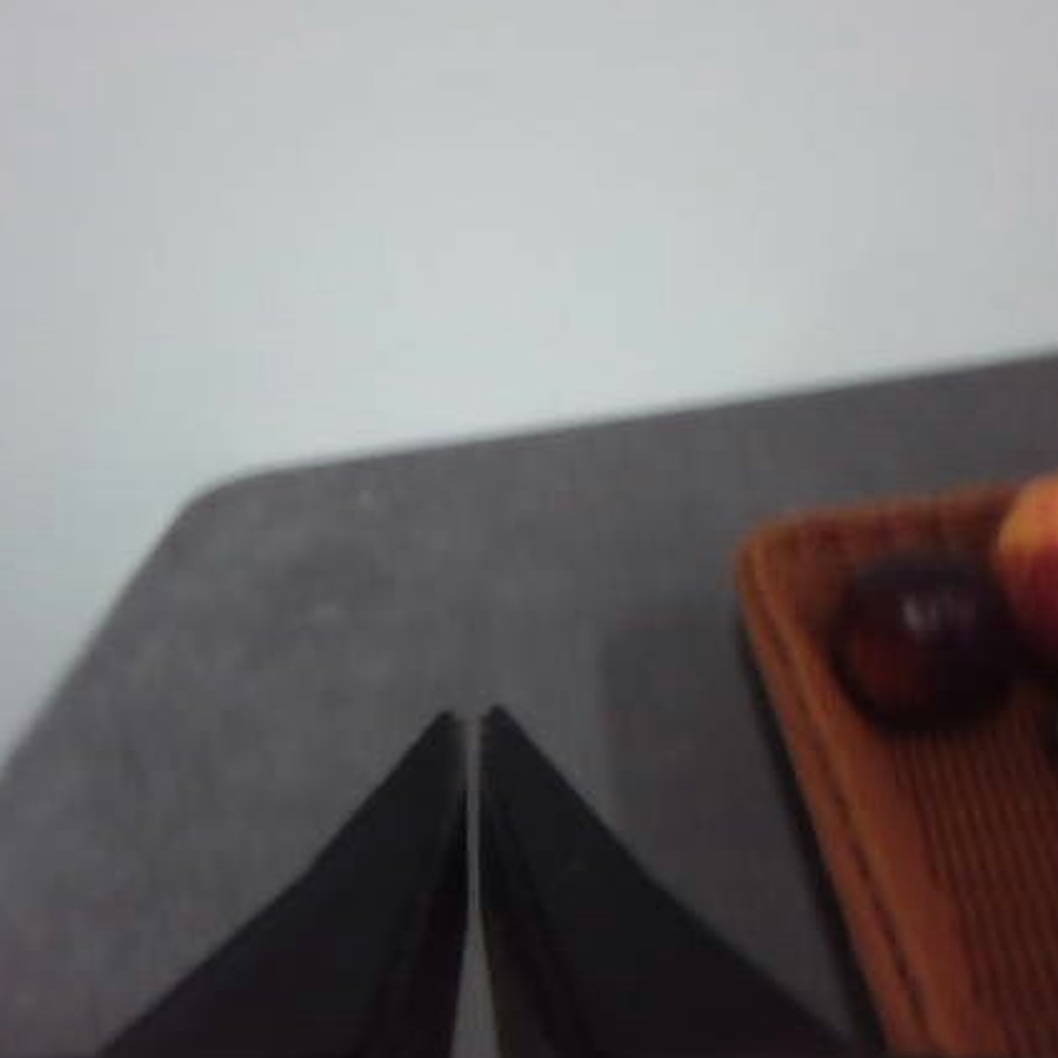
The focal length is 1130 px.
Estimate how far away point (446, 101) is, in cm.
68.0
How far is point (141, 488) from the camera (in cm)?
78.3
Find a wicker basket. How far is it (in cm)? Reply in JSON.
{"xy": [974, 856], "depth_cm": 35.6}
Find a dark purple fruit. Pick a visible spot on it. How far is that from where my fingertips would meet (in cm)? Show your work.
Where the fingertips would meet: at (483, 744), depth ≈ 12.3 cm
Dark purple fruit: at (924, 639), depth ≈ 38.5 cm
Ahead = object depth - fingertip depth = 38.5 - 12.3 = 26.2 cm
Right of the fingertips ≈ 15.1 cm
Down from the fingertips ≈ 2.7 cm
Total distance = √(ahead² + right² + down²) = √(26.2² + 15.1² + 2.7²) = 30.4 cm
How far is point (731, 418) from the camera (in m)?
0.731
